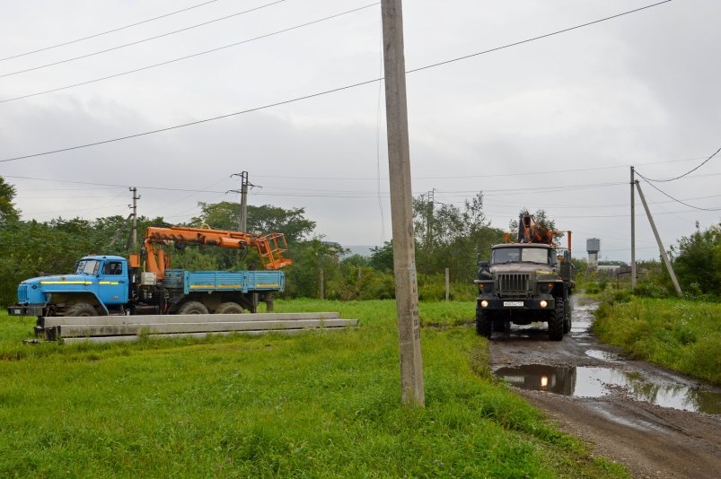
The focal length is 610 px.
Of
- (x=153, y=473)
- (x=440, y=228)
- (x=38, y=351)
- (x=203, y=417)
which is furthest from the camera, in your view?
(x=440, y=228)

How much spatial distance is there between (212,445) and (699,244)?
31636 mm

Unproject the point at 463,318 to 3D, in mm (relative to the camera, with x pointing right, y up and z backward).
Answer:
(3610, -2778, -21156)

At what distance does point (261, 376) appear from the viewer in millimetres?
9508

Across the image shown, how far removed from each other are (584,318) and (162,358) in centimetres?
1807

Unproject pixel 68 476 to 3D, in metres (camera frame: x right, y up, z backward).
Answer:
(-2.35, -1.92, -4.88)

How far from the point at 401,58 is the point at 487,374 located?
561 cm

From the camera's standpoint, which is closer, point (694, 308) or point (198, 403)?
point (198, 403)

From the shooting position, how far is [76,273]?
1739cm

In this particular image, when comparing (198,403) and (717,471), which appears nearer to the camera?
(717,471)

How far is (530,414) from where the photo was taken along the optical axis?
22.8 ft

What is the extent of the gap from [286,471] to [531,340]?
12302mm

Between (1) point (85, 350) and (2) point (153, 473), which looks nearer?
(2) point (153, 473)

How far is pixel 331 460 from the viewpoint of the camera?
16.8 ft

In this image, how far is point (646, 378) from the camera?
10.5 meters

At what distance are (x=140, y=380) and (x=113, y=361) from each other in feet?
6.77

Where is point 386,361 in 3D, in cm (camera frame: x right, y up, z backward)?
(45, -214, -1056)

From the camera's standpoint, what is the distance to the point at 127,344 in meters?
13.8

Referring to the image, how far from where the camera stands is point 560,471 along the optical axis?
5281mm

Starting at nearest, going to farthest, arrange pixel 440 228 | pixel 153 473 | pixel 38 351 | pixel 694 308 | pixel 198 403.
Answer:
pixel 153 473, pixel 198 403, pixel 38 351, pixel 694 308, pixel 440 228

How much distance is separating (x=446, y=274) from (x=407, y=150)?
87.7ft

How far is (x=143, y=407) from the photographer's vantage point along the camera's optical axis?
738 centimetres

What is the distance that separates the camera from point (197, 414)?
6.75m
